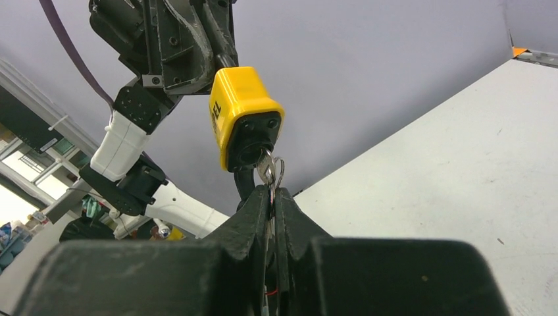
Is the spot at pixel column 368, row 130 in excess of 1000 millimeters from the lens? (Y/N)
N

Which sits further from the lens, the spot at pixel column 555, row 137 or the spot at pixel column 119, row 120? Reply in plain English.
The spot at pixel column 555, row 137, I'd say.

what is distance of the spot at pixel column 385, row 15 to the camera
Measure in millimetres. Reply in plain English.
674 millimeters from the camera.

